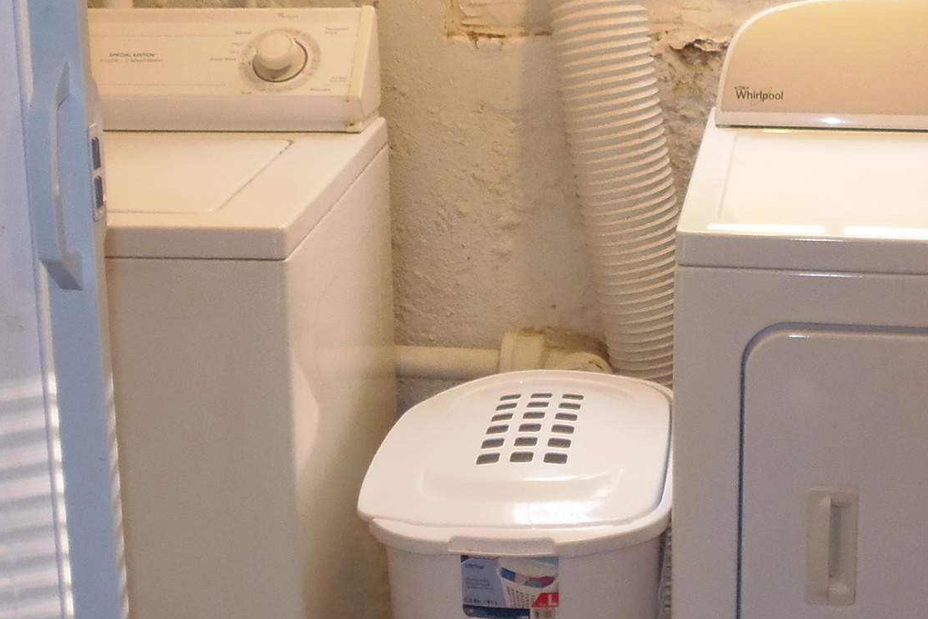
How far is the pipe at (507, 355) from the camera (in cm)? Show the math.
Edges: (395, 360), (602, 347)
True size ≈ 32.2 cm
Size in pixels = √((602 − 395)² + (360 − 347)²) = 207 px
Focal length ≈ 1770 px
Distance from the camera = focal length × true size ÷ size in pixels = 1770 × 32.2 ÷ 207 = 275.3 cm
